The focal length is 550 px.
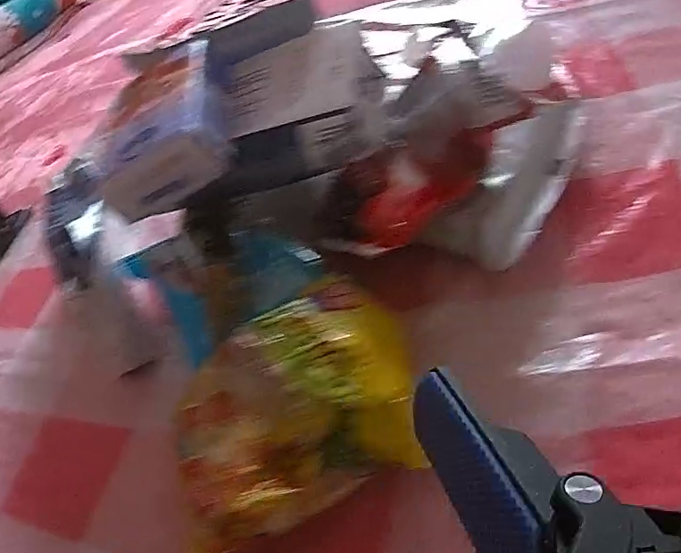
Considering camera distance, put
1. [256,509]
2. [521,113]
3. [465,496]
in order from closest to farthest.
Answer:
[465,496] → [256,509] → [521,113]

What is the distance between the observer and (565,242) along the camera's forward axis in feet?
0.658

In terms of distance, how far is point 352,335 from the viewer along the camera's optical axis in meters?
0.165

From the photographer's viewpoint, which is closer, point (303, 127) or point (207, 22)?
point (303, 127)

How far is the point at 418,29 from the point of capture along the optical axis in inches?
14.28

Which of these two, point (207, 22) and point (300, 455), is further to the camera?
point (207, 22)

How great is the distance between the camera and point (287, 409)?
0.516ft

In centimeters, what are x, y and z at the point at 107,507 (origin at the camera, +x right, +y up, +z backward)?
(-8.4, -9.2, -18.6)

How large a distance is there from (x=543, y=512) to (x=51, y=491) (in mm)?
203

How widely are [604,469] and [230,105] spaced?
19.2 cm

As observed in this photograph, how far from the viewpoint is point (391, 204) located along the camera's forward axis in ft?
0.609

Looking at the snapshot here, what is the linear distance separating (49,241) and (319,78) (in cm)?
13.9

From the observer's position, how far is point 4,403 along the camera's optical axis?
0.246 m

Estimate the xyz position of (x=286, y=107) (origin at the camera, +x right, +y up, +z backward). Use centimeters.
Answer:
(-2.0, 6.5, -20.4)

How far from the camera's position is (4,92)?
1.297 metres

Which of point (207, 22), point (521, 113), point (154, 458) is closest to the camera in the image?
point (521, 113)

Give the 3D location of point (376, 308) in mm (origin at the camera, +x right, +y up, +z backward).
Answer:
(12, -10, -182)

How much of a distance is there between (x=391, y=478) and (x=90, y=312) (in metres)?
0.134

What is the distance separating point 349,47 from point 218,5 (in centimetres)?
88.7

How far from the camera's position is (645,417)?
0.146 metres

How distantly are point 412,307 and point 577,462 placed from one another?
0.088 metres

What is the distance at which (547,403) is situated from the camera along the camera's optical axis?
16.3cm

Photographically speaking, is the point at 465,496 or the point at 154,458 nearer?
the point at 465,496
